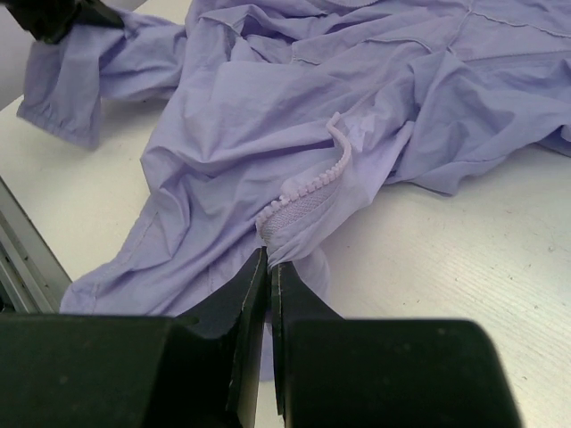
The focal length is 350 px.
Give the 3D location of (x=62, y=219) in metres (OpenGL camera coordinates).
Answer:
(-0.262, 0.000, -0.407)

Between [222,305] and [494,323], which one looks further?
[494,323]

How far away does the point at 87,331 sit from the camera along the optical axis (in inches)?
1.31

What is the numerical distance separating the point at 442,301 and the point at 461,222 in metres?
0.071

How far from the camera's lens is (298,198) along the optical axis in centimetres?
13.9

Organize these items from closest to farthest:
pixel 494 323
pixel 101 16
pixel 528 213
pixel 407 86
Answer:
pixel 494 323 < pixel 528 213 < pixel 407 86 < pixel 101 16

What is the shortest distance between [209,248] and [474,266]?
0.212 meters

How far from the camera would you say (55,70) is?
0.391 m

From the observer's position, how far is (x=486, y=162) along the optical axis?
0.891 feet

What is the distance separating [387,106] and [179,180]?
19.6 cm

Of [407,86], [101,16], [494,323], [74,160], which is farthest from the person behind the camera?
[74,160]

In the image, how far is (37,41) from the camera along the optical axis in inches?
14.39

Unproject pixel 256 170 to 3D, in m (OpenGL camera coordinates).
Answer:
(-0.025, 0.042, -0.301)

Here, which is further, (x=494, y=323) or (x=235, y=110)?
(x=235, y=110)

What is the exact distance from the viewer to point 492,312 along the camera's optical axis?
24.8 centimetres

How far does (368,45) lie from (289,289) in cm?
34.4

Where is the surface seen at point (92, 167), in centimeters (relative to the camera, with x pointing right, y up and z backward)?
(-24.7, 6.7, -44.3)

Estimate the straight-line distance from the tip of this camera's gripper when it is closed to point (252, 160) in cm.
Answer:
17.2

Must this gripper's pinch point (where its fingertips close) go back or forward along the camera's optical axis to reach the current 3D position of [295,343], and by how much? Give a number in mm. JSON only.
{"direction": "back", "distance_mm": 116}

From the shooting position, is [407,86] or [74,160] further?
[74,160]

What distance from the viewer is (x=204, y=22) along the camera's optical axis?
1.309ft

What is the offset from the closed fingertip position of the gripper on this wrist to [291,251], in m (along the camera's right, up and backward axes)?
(0.008, 0.004, 0.011)

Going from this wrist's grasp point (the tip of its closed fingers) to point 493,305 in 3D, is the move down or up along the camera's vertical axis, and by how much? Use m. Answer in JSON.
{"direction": "down", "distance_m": 0.046}

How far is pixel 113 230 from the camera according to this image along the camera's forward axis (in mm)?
378

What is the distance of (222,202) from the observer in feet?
0.995

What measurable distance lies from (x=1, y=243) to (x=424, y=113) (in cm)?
49.4

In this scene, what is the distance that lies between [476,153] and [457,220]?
0.182 feet
